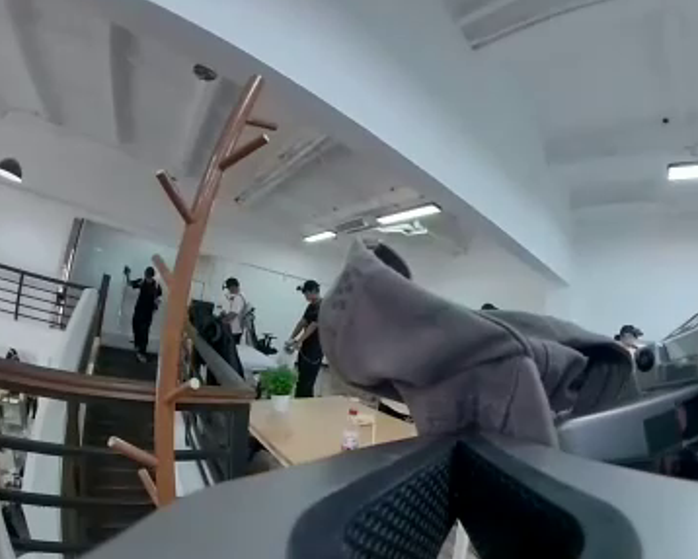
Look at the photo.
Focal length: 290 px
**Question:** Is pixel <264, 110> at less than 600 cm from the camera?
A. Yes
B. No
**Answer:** A

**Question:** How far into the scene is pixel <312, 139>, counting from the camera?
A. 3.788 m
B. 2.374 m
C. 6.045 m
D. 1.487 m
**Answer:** A

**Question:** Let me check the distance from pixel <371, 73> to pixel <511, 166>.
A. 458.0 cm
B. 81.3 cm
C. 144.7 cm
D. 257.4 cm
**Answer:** C

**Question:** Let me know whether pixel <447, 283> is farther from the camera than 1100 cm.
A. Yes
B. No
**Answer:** B

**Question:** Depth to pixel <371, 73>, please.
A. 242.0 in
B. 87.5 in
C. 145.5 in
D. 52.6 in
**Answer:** D

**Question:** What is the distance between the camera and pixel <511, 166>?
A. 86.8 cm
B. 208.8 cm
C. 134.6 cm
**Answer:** B

